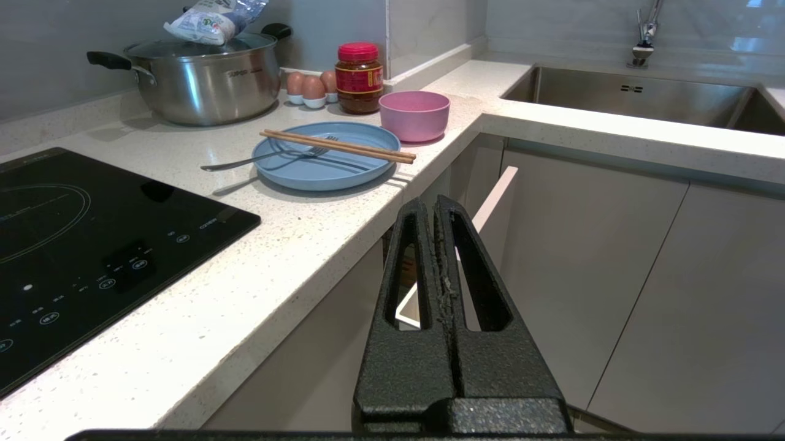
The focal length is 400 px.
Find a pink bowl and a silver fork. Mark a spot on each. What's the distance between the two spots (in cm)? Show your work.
Pink bowl: at (407, 124), depth ≈ 60.5 cm
Silver fork: at (314, 152), depth ≈ 57.6 cm
Offset across the image ≈ 14.3 cm
Depth offset = 60.5 - 57.6 = 2.9 cm
Distance = sqrt(offset across the image^2 + depth offset^2) = sqrt(14.3^2 + 2.9^2) = 14.6 cm
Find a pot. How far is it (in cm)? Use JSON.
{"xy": [208, 84], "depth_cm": 63.3}
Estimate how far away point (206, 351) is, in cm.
30.5
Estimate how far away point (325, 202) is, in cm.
48.4
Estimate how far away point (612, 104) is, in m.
1.052
